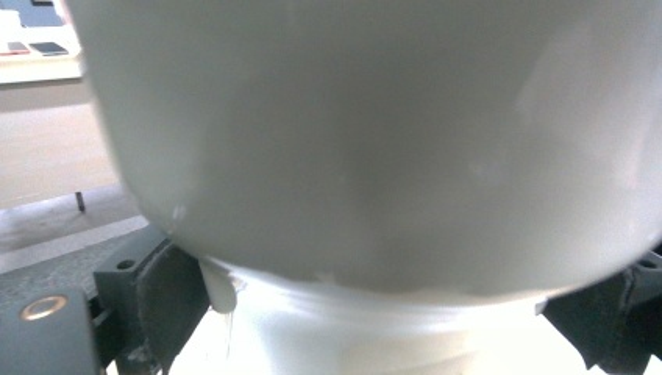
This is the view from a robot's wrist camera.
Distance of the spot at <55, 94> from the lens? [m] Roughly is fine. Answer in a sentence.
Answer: The spot at <55, 94> appears at a camera distance of 1.11 m.
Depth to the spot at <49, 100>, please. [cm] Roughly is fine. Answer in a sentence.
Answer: The distance from the camera to the spot at <49, 100> is 111 cm.
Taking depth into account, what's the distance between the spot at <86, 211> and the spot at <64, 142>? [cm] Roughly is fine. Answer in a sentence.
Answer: The Euclidean distance from the spot at <86, 211> to the spot at <64, 142> measures 47 cm.
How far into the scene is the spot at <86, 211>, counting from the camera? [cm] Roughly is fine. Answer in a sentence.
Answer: The range from the camera to the spot at <86, 211> is 154 cm.
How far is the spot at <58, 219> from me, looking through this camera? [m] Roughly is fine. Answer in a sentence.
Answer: The camera sees the spot at <58, 219> at a depth of 1.49 m.
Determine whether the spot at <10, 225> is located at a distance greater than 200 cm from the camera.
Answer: Nope.
